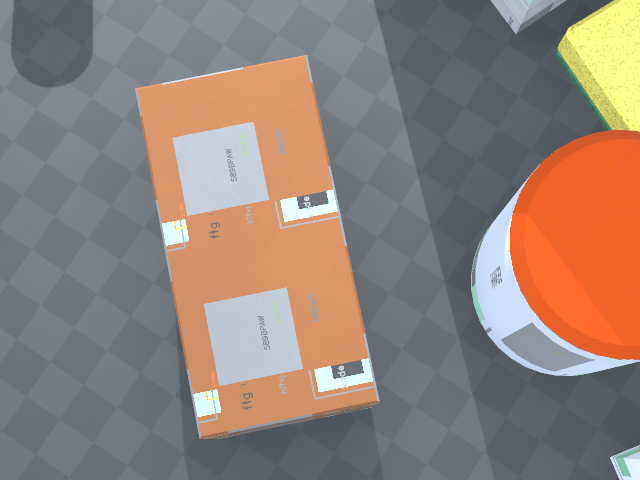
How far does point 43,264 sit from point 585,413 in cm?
22.6

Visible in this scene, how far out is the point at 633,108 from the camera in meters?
0.468

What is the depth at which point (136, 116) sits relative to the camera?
49.6 cm

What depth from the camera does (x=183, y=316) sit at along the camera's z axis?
40.3 centimetres

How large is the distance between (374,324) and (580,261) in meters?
0.126

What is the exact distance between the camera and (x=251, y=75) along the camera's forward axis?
1.367ft

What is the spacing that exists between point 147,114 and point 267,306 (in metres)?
0.079

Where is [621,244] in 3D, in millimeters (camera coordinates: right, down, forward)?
(95, 1, 376)

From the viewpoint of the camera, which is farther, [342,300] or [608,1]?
[608,1]

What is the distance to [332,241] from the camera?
407 millimetres

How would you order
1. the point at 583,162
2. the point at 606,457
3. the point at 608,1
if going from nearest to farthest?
the point at 583,162 < the point at 606,457 < the point at 608,1

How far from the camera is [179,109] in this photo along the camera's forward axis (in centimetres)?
41.5

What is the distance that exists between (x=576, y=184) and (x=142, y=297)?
190mm

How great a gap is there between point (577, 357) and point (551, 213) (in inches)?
2.04

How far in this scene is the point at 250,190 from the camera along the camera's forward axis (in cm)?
41.0

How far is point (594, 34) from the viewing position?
18.63 inches

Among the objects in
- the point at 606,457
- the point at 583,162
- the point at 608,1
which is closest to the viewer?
the point at 583,162

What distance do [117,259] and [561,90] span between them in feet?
0.644

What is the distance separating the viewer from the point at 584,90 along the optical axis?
1.613 feet

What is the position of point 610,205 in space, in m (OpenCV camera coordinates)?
(0.092, -0.011, 0.378)

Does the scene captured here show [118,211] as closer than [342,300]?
No

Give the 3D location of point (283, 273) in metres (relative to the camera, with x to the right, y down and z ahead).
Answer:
(-0.012, 0.011, 0.405)
